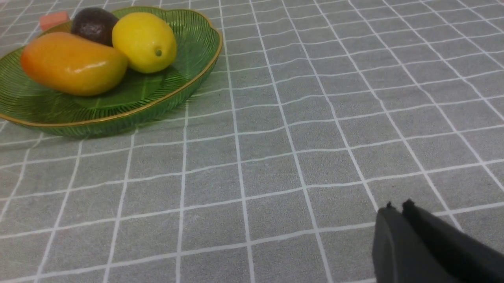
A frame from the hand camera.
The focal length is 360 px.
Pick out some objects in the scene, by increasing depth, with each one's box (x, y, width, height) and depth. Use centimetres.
- orange mango: [20, 32, 108, 64]; 34.7 cm
- yellow lemon: [112, 12, 65, 62]; 37.2 cm
- dark purple avocado: [70, 7, 49, 40]; 38.4 cm
- green oval bowl: [0, 6, 222, 132]; 38.5 cm
- pink block: [39, 11, 31, 20]; 47.0 cm

